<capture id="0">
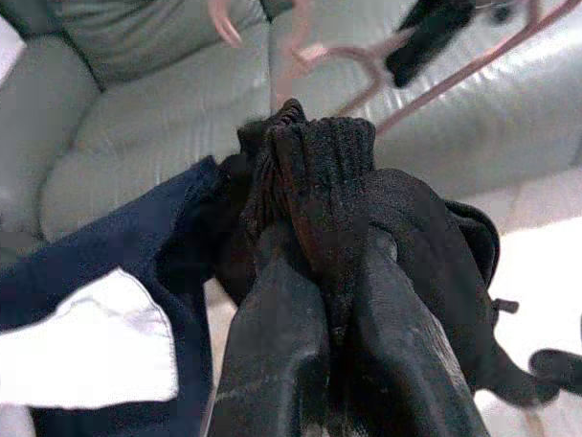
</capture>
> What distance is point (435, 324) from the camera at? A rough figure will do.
Around 6 cm
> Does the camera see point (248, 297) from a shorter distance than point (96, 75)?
Yes
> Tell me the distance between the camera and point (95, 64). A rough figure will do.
Around 101 cm
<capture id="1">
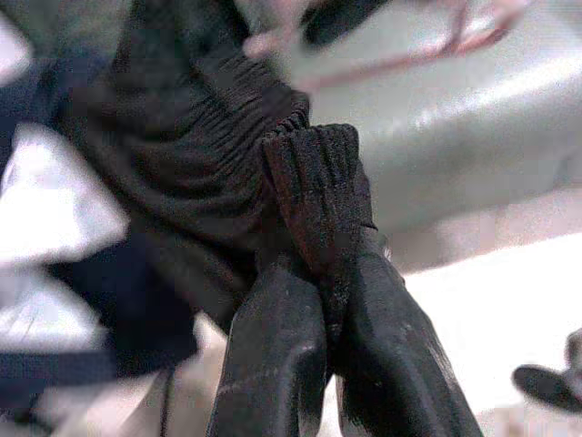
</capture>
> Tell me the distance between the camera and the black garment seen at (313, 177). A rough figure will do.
Around 7 cm
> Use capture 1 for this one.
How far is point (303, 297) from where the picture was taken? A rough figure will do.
Around 6 cm
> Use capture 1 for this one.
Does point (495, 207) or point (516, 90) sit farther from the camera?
Point (495, 207)
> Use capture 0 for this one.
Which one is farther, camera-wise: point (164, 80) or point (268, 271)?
Point (164, 80)
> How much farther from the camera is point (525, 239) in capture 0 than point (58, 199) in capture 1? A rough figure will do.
60 cm
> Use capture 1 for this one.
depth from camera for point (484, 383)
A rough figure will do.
Around 72 cm
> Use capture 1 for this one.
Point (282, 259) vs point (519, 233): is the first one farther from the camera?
No
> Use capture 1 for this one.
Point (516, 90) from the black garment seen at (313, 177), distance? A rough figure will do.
Around 64 cm
